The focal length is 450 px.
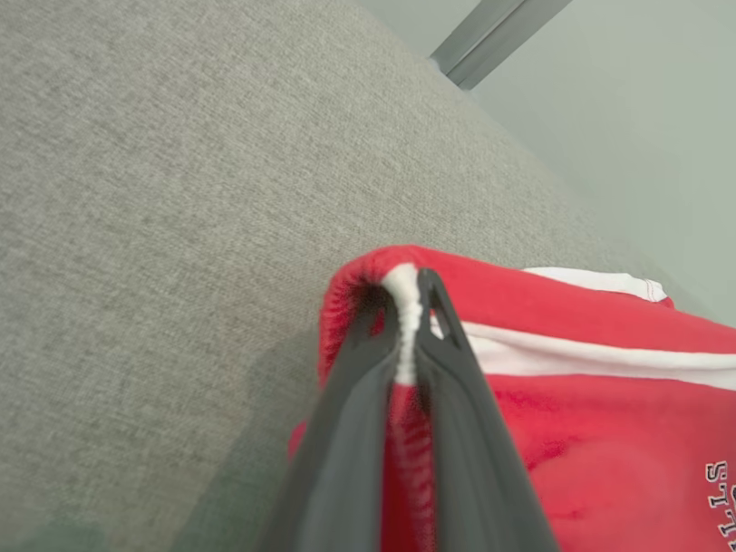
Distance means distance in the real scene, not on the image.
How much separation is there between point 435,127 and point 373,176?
0.251 ft

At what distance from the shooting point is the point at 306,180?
0.163m

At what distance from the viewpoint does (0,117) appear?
112 millimetres

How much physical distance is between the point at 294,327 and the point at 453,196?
0.118 m

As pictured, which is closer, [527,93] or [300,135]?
[300,135]

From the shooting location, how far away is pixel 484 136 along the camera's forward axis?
0.927 ft

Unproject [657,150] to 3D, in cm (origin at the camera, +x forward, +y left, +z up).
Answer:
(61.3, -42.6, 18.6)

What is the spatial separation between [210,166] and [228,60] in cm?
5.2

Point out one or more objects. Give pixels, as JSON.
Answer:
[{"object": "garment", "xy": [612, 436]}]

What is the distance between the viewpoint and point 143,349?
111 mm

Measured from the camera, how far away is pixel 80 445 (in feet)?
0.320

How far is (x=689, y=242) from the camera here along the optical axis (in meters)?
0.741

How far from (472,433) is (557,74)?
0.618m

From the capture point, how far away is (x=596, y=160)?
0.647 metres

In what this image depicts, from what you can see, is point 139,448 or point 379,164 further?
point 379,164

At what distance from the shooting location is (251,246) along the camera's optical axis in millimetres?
139

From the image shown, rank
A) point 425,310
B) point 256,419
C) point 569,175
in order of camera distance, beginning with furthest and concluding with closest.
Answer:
point 569,175
point 256,419
point 425,310

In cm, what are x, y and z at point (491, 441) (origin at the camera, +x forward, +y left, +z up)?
(6.5, -1.8, -2.4)
